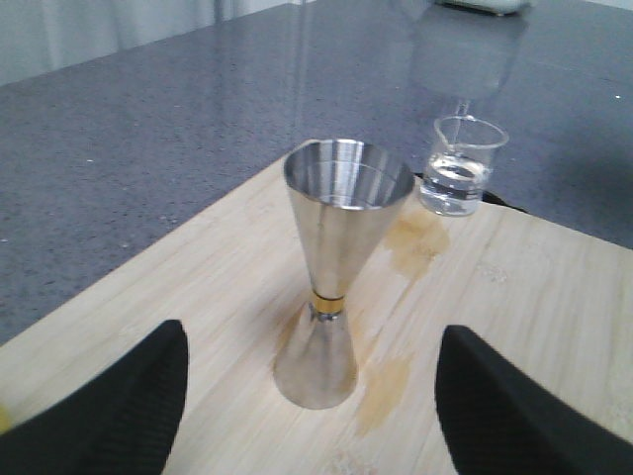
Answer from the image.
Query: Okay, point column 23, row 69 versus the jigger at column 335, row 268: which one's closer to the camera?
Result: The nearer one is the jigger at column 335, row 268.
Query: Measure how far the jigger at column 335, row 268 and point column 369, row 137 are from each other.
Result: ~329 mm
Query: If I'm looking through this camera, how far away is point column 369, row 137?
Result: I'd estimate 492 mm.
